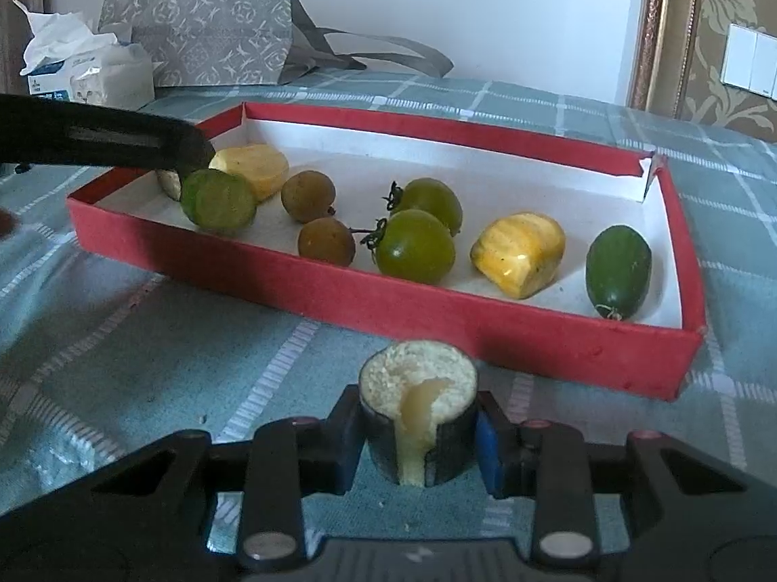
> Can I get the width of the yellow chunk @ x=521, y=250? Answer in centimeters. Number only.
4.0
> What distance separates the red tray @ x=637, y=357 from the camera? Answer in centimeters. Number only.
17.0
